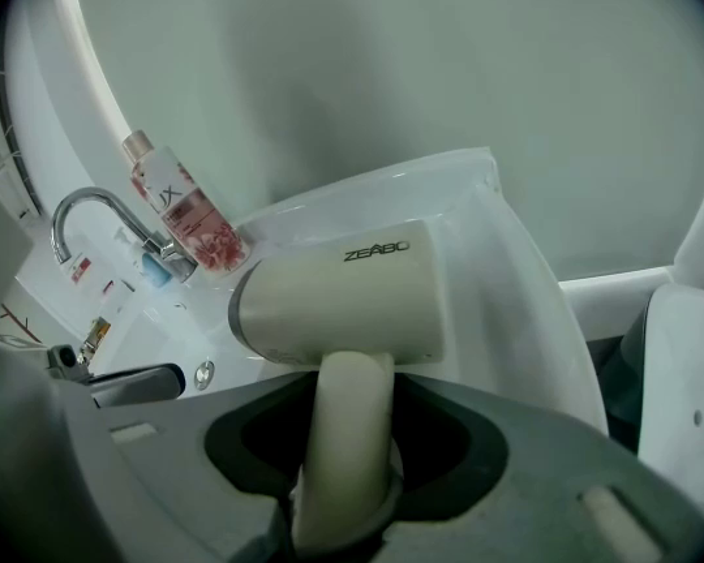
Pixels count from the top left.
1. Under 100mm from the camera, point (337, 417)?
yes
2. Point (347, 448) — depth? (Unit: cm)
6.3cm
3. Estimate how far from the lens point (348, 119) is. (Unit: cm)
24.0cm
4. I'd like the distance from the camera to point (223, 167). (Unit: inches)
13.5in
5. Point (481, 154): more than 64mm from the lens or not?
yes
